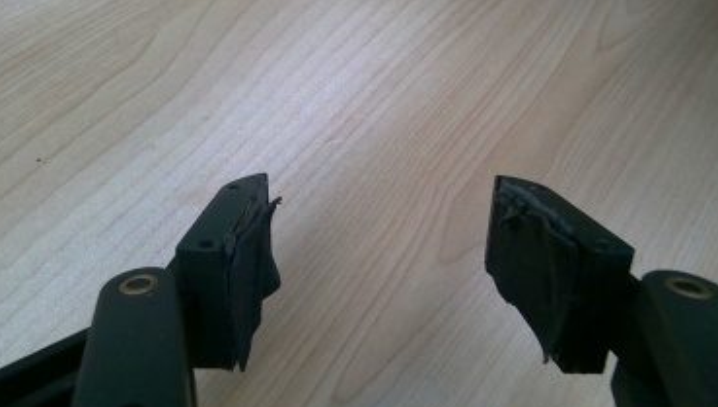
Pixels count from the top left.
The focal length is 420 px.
Guess how far pixel (639,127) is from the lens. Give it in metres.
0.189
Q: distance between pixel (362,152) and pixel (639,127) in metres?
0.127
In terms of distance from the camera, does pixel (320,246) exceed pixel (502,139)? (Y/N)
N.
Pixel (415,28) vs pixel (633,322): is the first one nearer the camera? (Y/N)
N.
How far does pixel (362,152) lie from the point of view of this shot in metres?
0.155
Work out how far pixel (502,139) is from pixel (320,246). Give it in metres.
0.086
Give me the depth of pixel (362,150). Give it in metres.
0.155
